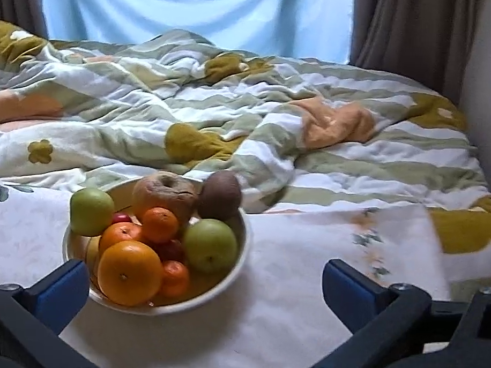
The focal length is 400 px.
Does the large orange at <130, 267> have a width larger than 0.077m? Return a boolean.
false
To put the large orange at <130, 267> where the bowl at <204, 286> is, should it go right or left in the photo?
right
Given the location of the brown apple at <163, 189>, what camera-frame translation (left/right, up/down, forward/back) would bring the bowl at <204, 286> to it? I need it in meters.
left: 0.042, up: 0.092, forward: 0.035
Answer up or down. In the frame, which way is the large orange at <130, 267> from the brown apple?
down
